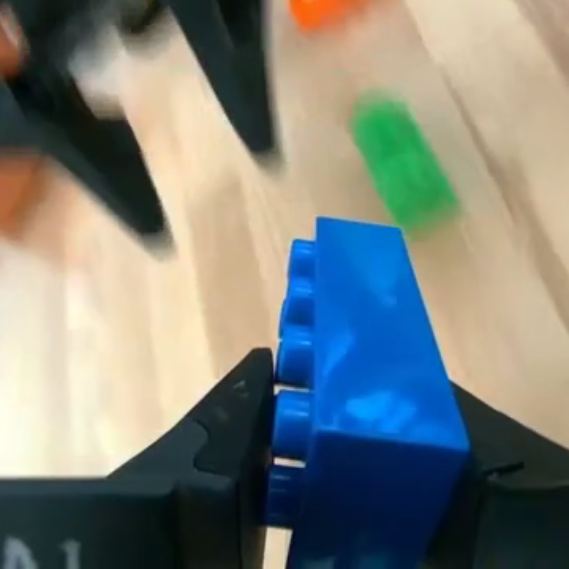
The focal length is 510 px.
1. In a 1x2 grid whose cells are indexed by increasing x, which cell contains the green block at (413, 184), column 0 or column 1?
[a] column 1
[b] column 0
[a]
2. To centre the green block at (413, 184) in the next shot, should the wrist yaw left or right?
[a] right
[b] left
[a]
